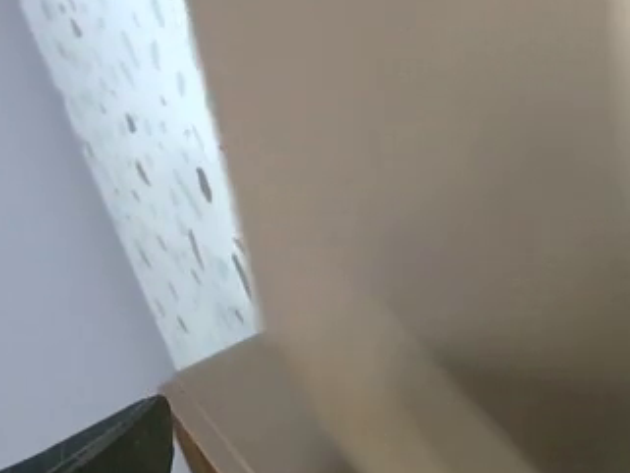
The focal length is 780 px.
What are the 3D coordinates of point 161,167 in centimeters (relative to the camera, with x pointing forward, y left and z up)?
(42.0, 7.9, 3.5)

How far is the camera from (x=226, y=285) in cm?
40.1

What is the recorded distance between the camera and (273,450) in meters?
0.227

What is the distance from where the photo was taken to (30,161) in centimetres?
69.9

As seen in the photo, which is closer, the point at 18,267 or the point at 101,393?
the point at 18,267

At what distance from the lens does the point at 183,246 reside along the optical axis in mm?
458

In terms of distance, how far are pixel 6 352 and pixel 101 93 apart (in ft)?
1.095

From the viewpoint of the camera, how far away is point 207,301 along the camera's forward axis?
0.463 metres

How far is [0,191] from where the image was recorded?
0.694 meters

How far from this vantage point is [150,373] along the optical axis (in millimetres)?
778

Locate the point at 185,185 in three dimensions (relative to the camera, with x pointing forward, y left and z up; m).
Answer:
(0.391, 0.062, 0.024)

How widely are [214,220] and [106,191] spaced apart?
0.975 feet

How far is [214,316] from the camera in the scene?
0.459 metres

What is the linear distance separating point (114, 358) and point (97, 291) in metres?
0.069

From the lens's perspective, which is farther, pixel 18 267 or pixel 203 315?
pixel 18 267

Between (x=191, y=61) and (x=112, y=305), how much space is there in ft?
1.608

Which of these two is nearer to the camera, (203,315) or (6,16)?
(203,315)

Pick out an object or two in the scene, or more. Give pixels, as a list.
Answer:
- tan lid [483,134]
